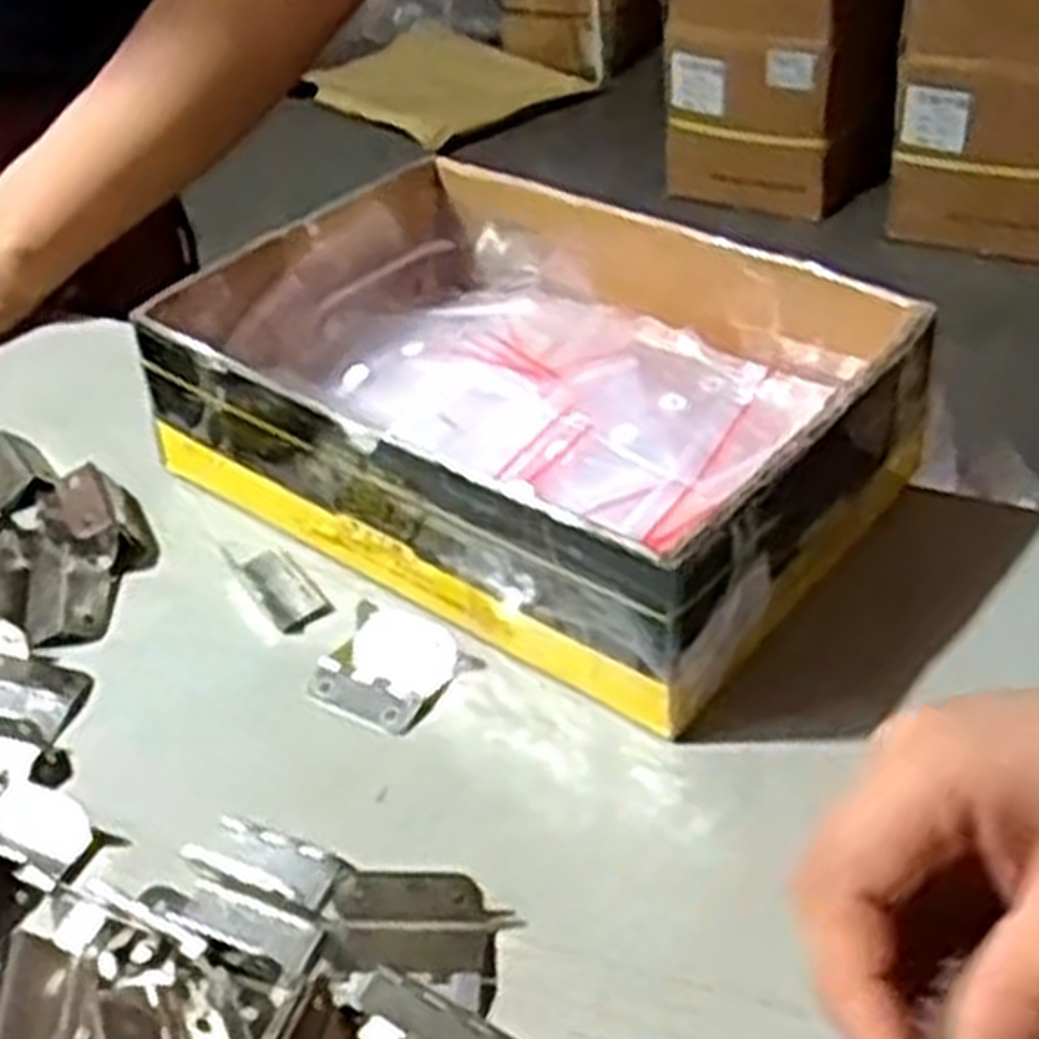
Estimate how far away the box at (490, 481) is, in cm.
54.6
